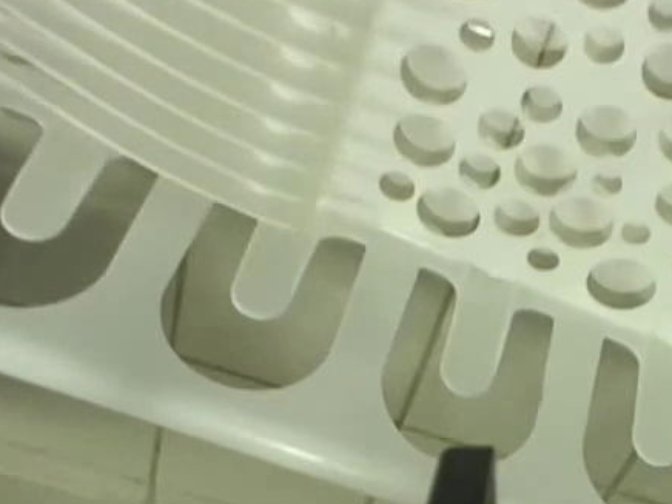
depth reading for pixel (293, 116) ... 43.4 centimetres
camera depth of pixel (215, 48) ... 42.5 centimetres
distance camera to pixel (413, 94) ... 42.4 centimetres
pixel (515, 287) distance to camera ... 45.8 centimetres
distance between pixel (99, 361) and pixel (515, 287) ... 16.0 centimetres
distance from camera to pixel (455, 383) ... 42.2 centimetres
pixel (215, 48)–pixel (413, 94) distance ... 7.0 centimetres
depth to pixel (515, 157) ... 42.6 centimetres
